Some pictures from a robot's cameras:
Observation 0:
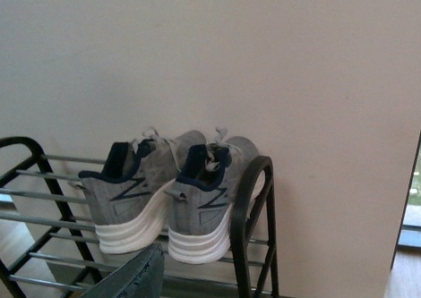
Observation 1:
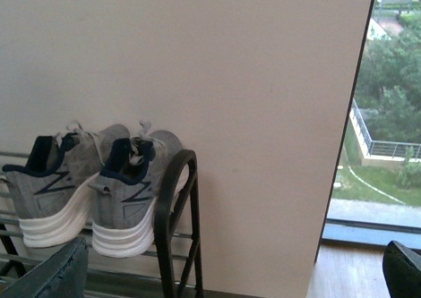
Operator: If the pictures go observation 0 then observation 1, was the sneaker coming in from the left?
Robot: no
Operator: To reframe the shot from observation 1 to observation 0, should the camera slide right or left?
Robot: left
